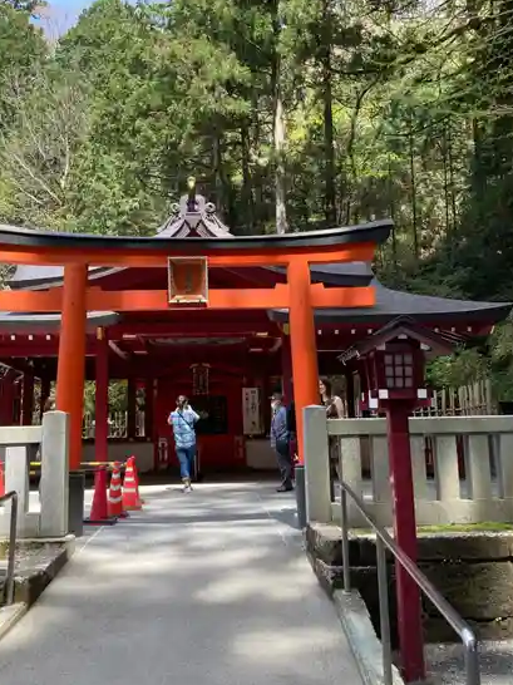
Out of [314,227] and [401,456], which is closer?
[401,456]

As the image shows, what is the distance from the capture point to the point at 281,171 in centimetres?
2239

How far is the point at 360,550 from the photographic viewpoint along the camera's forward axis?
224 inches

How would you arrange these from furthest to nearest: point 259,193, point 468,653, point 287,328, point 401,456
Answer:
point 259,193 > point 287,328 > point 401,456 > point 468,653

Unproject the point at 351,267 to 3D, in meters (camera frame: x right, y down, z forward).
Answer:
(2.13, -1.67, 15.46)

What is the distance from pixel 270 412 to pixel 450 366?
183 inches

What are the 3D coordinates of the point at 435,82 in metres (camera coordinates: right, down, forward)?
(4.17, -6.05, 15.96)

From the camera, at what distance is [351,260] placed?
10.1m

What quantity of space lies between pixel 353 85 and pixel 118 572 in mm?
26651

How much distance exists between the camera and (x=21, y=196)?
2720 centimetres

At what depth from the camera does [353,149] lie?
26.6m

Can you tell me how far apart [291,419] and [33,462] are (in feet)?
16.2

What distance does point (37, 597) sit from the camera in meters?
5.37

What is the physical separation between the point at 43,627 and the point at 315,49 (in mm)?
19847

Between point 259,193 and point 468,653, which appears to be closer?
point 468,653

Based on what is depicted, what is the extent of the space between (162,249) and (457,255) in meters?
17.6

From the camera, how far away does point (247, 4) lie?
72.8 ft

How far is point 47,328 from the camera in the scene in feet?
38.5

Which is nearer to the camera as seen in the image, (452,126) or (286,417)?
(286,417)

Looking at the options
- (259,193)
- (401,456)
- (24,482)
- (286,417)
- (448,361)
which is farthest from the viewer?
(259,193)

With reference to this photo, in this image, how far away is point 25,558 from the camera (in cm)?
583

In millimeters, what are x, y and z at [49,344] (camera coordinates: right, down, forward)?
(-3919, 35, 13040)

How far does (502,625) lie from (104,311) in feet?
24.1
